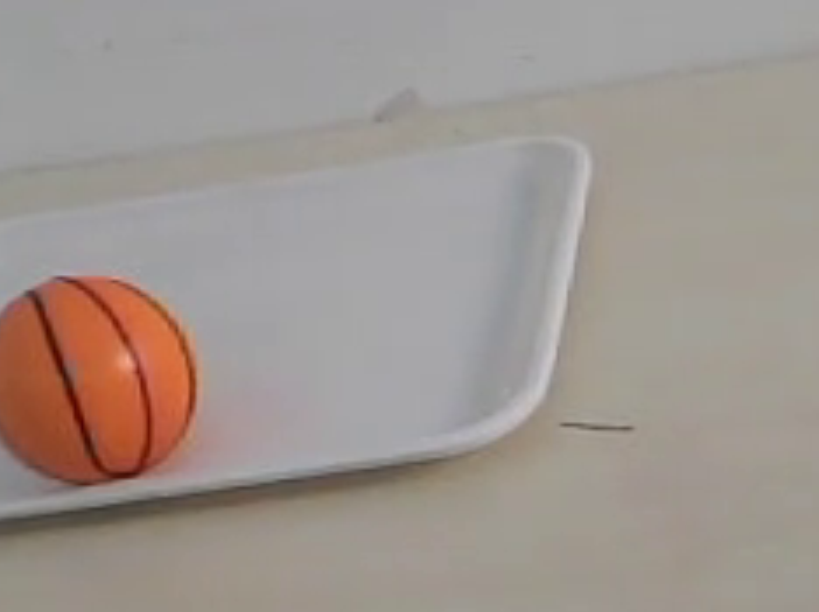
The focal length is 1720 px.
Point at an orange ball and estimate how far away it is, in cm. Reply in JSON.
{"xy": [85, 361], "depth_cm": 47.4}
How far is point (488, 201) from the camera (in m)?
0.618
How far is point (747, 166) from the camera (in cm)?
60.5
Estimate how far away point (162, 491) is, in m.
0.492
